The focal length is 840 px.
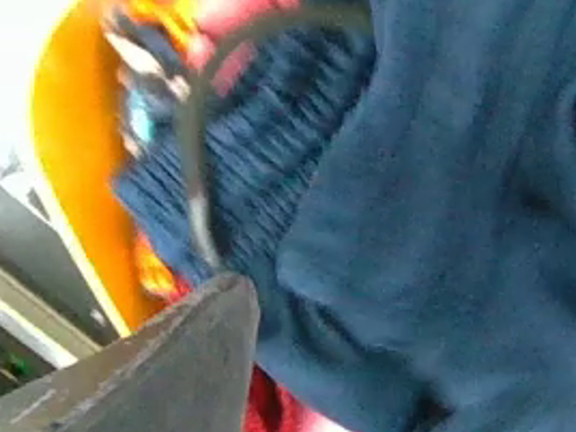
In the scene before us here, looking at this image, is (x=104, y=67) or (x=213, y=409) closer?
(x=213, y=409)

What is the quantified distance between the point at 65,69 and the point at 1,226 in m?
0.153

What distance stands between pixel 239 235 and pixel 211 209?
1.1 cm

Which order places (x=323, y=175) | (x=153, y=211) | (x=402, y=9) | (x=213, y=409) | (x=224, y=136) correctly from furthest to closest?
(x=153, y=211) → (x=224, y=136) → (x=323, y=175) → (x=402, y=9) → (x=213, y=409)

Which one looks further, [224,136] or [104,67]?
[104,67]

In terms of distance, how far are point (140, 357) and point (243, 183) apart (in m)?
0.134

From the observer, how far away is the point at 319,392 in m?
0.252

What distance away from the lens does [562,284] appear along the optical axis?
22.3cm

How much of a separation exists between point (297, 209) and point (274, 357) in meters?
0.048

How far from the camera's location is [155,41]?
0.281 metres

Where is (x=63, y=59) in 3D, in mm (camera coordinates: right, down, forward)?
(-65, -47, 266)

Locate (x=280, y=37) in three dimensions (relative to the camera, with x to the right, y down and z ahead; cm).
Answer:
(-0.2, -4.8, 23.2)

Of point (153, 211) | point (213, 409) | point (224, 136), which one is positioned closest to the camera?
point (213, 409)

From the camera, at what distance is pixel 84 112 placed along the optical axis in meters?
0.282

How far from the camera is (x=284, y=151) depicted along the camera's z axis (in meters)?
0.239

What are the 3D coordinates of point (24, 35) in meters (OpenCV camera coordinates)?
(-0.103, -0.073, 0.361)

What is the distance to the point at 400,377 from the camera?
243mm

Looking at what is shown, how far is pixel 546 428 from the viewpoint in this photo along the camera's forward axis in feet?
0.749

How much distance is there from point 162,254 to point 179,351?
0.528 feet

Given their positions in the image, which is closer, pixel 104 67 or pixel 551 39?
pixel 551 39

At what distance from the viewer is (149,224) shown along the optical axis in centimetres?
27.2

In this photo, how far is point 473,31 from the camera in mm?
201

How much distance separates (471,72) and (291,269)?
0.232 ft
